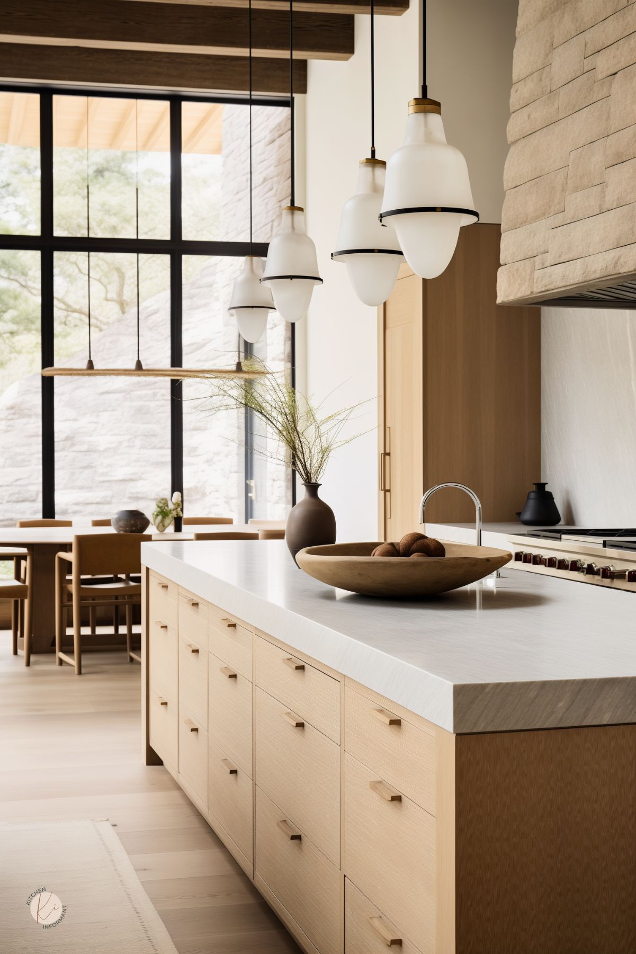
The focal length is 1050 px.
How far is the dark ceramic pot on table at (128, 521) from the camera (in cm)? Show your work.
Edges: (110, 521), (150, 521)
True span ≈ 24.2 cm
Span in the image = 150 - 110 = 40 px
Distance = focal length · true span / span in the image = 1050 · 24.2 / 40 = 635.2 cm
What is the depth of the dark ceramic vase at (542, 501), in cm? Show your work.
Edges: (539, 482), (539, 526)
True span ≈ 20.1 cm
Span in the image = 526 - 482 = 44 px
Distance = focal length · true span / span in the image = 1050 · 20.1 / 44 = 479.7 cm
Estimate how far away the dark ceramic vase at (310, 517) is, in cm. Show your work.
Edges: (316, 483), (294, 560)
True span ≈ 25.1 cm
Span in the image = √((316 - 294)² + (560 - 483)²) = 80 px
Distance = focal length · true span / span in the image = 1050 · 25.1 / 80 = 329.4 cm
